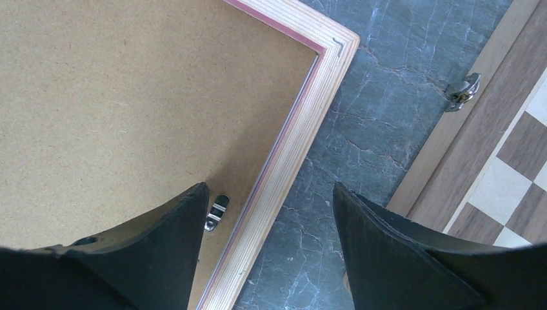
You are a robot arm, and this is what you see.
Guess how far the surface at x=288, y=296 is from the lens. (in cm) 17.8 centimetres
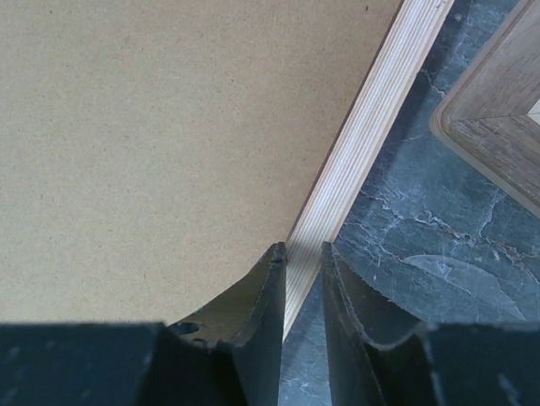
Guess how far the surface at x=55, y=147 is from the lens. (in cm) 17.4 centimetres
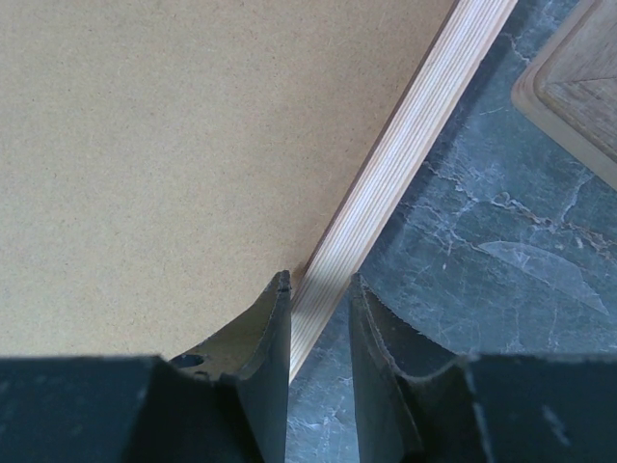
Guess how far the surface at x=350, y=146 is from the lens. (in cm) 15.0 centimetres
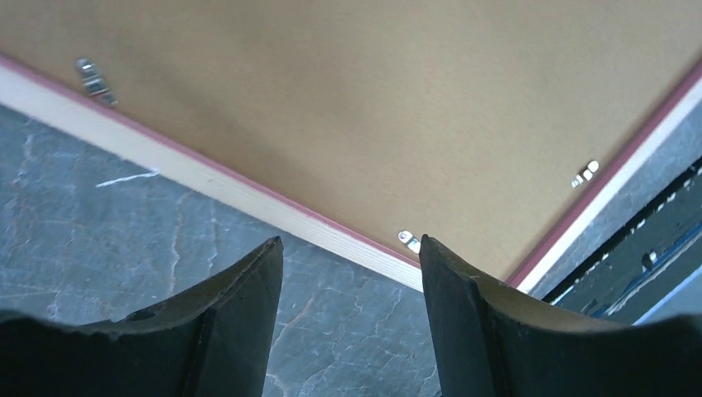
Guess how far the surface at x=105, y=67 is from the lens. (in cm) 16.3 centimetres
